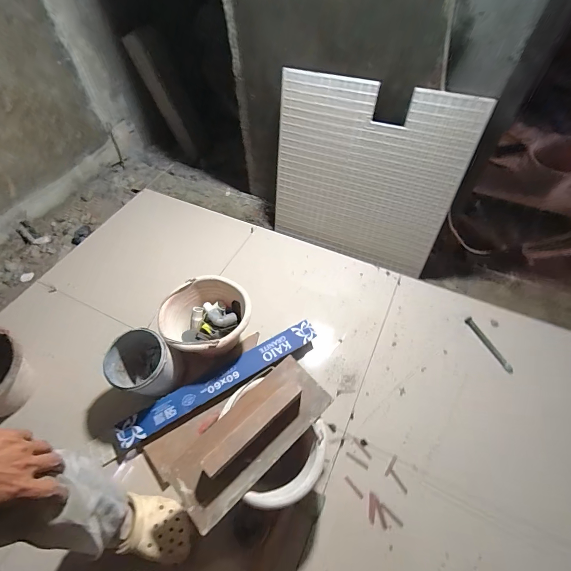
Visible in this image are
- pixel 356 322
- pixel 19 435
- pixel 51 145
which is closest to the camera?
pixel 19 435

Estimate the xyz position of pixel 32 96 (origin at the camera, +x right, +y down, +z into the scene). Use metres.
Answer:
(-0.850, -0.634, 1.080)

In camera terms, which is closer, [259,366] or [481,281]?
[259,366]

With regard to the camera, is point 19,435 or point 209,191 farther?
point 209,191

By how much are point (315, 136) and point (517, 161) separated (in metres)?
0.88

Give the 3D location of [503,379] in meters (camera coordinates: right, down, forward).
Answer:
(0.621, 0.267, 0.915)

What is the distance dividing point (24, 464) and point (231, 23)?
113.6 cm

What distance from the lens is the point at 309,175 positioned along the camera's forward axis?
1140 millimetres

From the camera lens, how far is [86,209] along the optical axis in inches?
53.13

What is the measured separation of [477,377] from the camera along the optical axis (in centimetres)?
91.9

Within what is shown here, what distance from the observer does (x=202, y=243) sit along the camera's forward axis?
136.0cm

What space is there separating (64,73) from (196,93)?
1.601ft

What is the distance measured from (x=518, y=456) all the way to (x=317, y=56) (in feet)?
4.13

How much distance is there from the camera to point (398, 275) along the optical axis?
3.726 ft

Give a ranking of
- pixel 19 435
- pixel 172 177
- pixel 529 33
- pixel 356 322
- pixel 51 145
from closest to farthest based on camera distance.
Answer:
pixel 19 435, pixel 529 33, pixel 356 322, pixel 51 145, pixel 172 177

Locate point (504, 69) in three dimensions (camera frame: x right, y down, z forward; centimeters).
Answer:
(51.8, -51.0, 76.1)

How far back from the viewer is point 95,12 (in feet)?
3.89

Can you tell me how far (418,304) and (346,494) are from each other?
609 mm

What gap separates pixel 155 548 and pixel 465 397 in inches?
33.40

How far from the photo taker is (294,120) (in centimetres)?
104.1

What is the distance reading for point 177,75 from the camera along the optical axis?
4.470ft

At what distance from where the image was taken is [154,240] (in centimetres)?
139.3

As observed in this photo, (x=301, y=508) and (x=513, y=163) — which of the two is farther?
(x=513, y=163)
